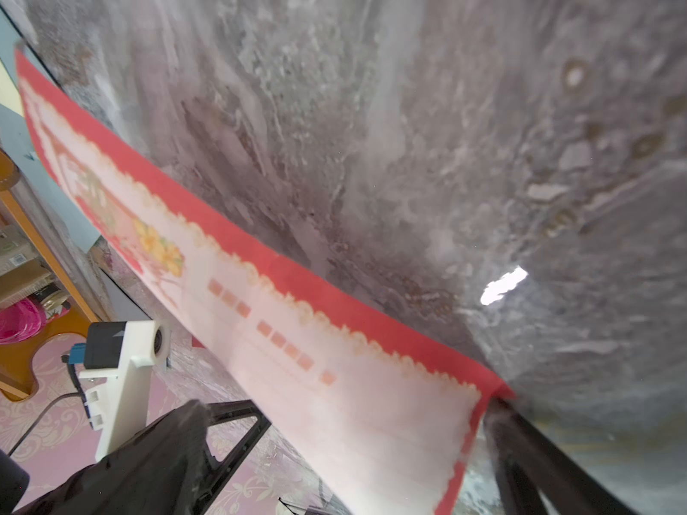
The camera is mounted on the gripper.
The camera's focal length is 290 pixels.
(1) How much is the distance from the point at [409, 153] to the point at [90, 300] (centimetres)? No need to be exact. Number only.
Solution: 61
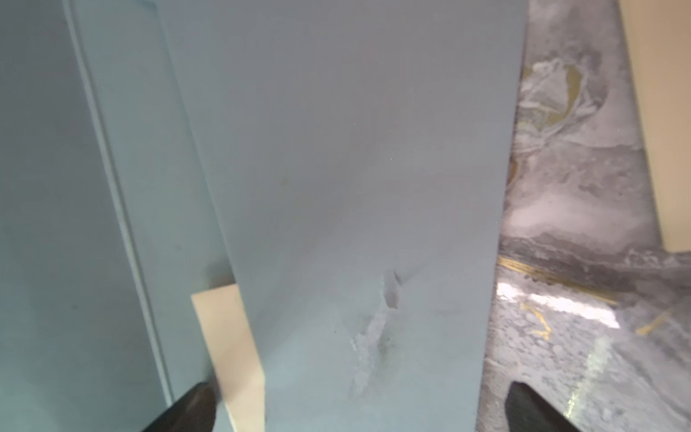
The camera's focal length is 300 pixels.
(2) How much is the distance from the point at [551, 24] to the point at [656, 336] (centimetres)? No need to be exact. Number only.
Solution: 10
